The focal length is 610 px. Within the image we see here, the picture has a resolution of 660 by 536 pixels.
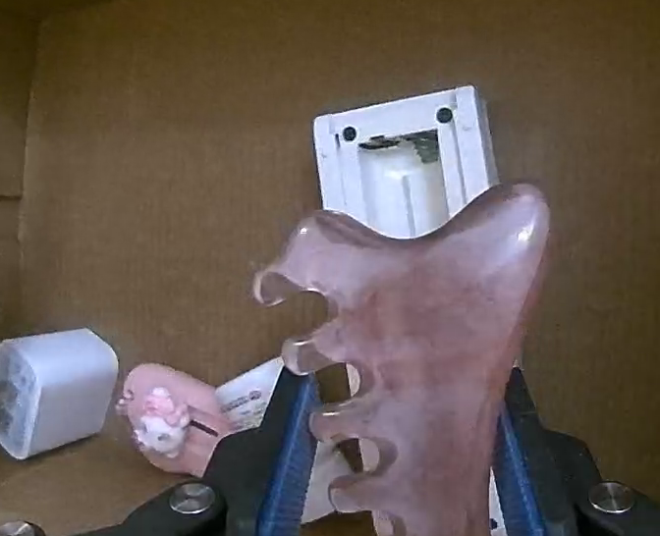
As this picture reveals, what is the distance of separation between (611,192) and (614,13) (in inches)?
2.01

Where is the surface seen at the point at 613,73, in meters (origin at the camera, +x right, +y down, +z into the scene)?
(0.076, -0.053, 0.144)

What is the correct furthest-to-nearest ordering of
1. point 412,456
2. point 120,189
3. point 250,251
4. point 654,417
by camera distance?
1. point 120,189
2. point 250,251
3. point 654,417
4. point 412,456

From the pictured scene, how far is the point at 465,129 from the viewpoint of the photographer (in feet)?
0.466

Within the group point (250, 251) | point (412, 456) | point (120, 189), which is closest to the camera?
point (412, 456)

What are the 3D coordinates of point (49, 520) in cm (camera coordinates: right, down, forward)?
(-8.9, 7.8, 16.1)

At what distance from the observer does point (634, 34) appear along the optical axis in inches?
5.53

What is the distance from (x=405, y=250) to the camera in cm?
10.7

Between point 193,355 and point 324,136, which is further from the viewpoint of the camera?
point 193,355

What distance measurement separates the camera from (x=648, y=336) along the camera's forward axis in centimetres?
14.3

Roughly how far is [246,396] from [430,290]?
0.088m

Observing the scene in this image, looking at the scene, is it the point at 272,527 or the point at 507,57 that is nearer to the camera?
the point at 272,527

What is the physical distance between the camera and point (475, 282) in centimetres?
10.1

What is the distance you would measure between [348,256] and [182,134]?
11.5cm

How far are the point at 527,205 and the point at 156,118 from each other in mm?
150

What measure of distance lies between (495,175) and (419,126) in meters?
0.023

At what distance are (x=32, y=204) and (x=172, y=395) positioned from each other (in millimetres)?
110

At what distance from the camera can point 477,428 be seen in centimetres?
10.3

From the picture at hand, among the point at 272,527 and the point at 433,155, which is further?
the point at 433,155

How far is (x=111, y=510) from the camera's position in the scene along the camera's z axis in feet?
0.565

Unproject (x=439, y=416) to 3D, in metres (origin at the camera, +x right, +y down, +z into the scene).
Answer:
(0.019, 0.027, 0.105)

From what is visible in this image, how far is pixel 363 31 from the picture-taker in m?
0.172

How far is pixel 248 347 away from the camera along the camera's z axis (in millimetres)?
192
